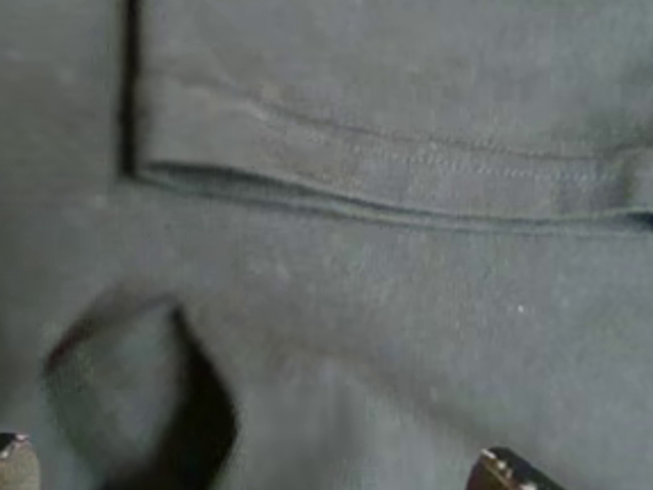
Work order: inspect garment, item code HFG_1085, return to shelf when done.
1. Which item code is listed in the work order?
HFG_1085
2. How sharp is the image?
Blurry and low in detail
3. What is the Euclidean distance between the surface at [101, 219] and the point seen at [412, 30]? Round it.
roughly 0.09m
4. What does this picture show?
It shows a close view of dark grey fabric with a stitched hem and a raised fold, with the tips of a gripper at the bottom edge.
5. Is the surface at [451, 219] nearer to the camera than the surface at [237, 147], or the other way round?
the surface at [237, 147]
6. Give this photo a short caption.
Gripper above dark grey fabric
